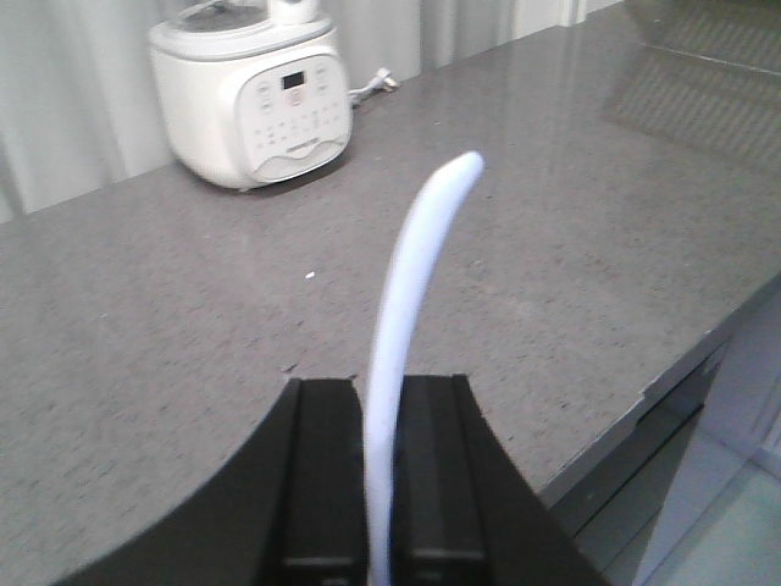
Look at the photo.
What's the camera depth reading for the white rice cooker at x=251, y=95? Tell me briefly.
The depth of the white rice cooker at x=251, y=95 is 25.4 in.

